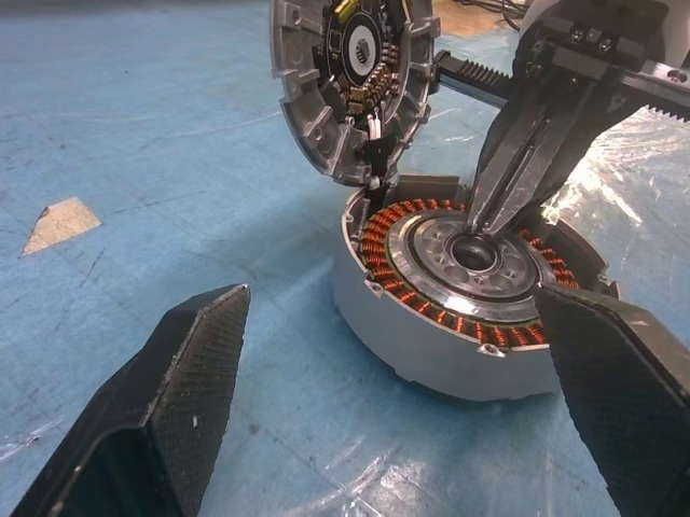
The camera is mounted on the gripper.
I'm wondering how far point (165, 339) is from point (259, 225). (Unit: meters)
0.124 m
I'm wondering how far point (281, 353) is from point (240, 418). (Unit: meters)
0.026 m
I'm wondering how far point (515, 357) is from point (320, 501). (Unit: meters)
0.064 m
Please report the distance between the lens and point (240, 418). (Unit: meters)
0.124 m
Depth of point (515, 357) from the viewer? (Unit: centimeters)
11.3 cm
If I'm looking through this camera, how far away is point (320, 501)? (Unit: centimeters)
11.1 cm
